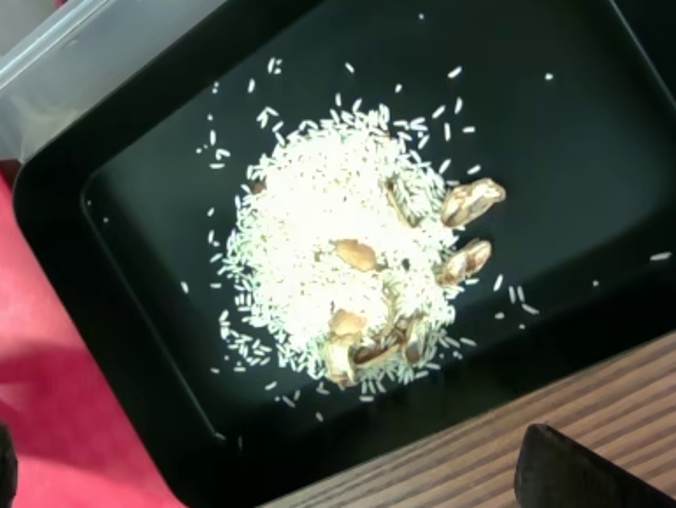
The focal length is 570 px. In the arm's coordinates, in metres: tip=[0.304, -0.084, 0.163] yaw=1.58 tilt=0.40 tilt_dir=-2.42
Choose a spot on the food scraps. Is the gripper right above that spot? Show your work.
Food scraps: at (359, 261)
Going straight down, the gripper lands at: (365, 275)
Error right in the image: about -0.002 m
Error up in the image: about 0.007 m
Image right, in the arm's axes = (cos(yaw), sin(yaw)) = (cos(1.58), sin(1.58)) = (-0.009, 1.000)
Image up, in the arm's axes = (-sin(yaw), cos(yaw)) = (-1.000, -0.009)
Move = error right * image right + error up * image up = -0.002 * (-0.009, 1.000) + 0.007 * (-1.000, -0.009) = (-0.007, -0.002) m
Target = tip + move = (0.304, -0.084) + (-0.007, -0.002) = (0.297, -0.086) m
Distance to move = sqrt((-0.007)^2 + (-0.002)^2) = 0.007 m
Lined up (within 0.02 m)? 0.007 < 0.02, so yes
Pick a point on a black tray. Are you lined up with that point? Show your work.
Black tray: at (659, 155)
Going straight down, the gripper lands at: (365, 275)
Error right in the image: about 0.111 m
Error up in the image: about 0.052 m
Image right, in the arm's axes = (cos(yaw), sin(yaw)) = (cos(1.58), sin(1.58)) = (-0.009, 1.000)
Image up, in the arm's axes = (-sin(yaw), cos(yaw)) = (-1.000, -0.009)
Move = error right * image right + error up * image up = 0.111 * (-0.009, 1.000) + 0.052 * (-1.000, -0.009) = (-0.053, 0.111) m
Target = tip + move = (0.304, -0.084) + (-0.053, 0.111) = (0.251, 0.027) m
Distance to move = sqrt((-0.053)^2 + 0.111^2) = 0.123 m
Lined up (within 0.02 m)? 0.123 >= 0.02, so no
